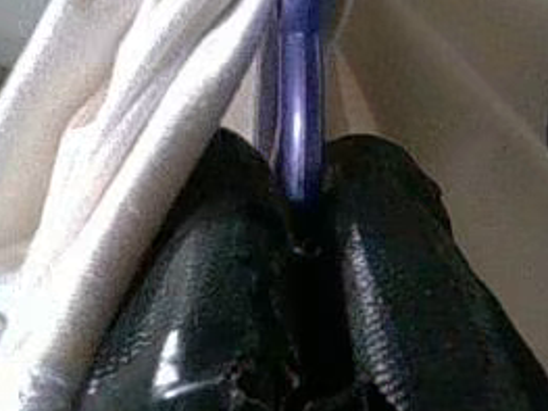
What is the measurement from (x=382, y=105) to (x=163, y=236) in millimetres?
51

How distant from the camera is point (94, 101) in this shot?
5.54 inches

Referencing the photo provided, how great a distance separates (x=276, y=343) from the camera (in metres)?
0.06

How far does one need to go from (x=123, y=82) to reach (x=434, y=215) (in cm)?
4.7

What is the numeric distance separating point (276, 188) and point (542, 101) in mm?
67

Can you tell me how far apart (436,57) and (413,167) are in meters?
0.03

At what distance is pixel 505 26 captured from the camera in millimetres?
127

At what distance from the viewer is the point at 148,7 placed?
124 mm

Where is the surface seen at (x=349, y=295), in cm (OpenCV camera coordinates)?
(0.6, 0.7, 7.0)

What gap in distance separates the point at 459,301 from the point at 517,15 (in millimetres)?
74

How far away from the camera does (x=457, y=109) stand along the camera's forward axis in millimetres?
114

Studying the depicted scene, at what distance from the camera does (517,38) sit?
0.13 m

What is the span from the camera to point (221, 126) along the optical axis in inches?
3.67

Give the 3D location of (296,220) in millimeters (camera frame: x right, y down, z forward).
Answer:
(2, 1, 81)

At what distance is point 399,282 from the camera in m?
0.07

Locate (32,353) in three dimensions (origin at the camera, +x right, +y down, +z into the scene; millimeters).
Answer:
(-21, 12, 73)

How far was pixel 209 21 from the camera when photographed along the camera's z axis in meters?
0.10
